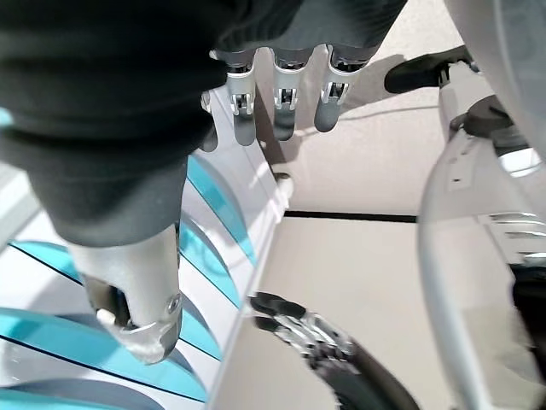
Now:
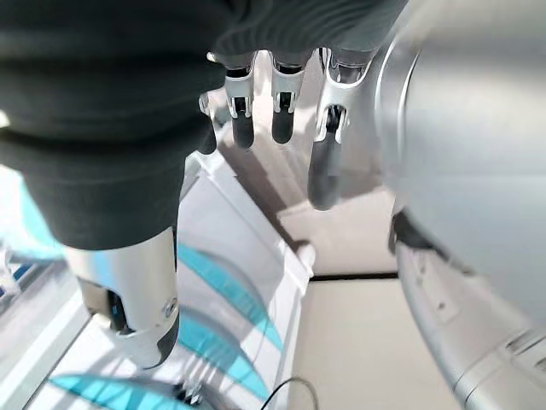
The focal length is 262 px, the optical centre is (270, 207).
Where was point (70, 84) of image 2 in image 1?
on the gripper
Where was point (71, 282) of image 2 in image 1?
hidden
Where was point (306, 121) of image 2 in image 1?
hidden
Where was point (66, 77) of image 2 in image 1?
on the gripper
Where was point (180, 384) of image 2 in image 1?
hidden
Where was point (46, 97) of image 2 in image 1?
on the gripper
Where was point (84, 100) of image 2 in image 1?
on the gripper
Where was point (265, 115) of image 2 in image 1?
hidden
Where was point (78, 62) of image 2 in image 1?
on the gripper
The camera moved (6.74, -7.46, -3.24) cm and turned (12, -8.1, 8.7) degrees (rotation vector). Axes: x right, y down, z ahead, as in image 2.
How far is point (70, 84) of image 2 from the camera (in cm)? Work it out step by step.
In image 1: it moves with the camera, so can't triangulate
Depth by eye ≈ 4.3 cm
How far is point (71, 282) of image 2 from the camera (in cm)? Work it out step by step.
In image 1: hidden, so can't triangulate
Depth by eye ≈ 41.5 cm
